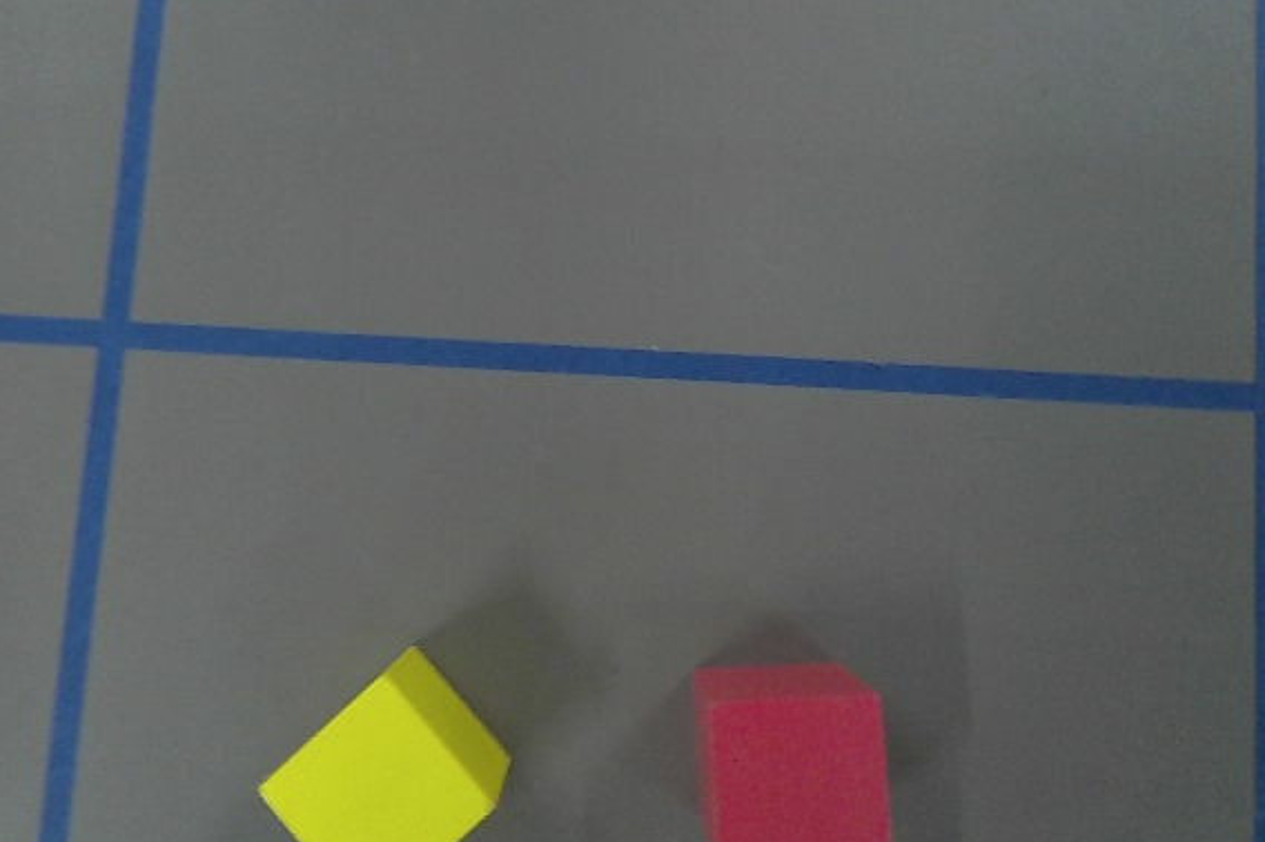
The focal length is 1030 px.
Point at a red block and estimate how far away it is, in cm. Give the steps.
Location: (791, 736)
Edge pixels: (701, 775), (884, 764)
Size in the image = √((884 − 701)² + (775 − 764)²) = 183 px
Real size ≈ 5.3 cm
Distance from the camera = focal length × real size / size in the image = 1030 × 5.3 / 183 = 29.8 cm
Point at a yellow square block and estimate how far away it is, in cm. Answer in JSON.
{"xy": [401, 771], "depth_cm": 30.2}
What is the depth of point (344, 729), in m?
0.304
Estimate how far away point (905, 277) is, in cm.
36.3
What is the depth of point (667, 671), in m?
0.353
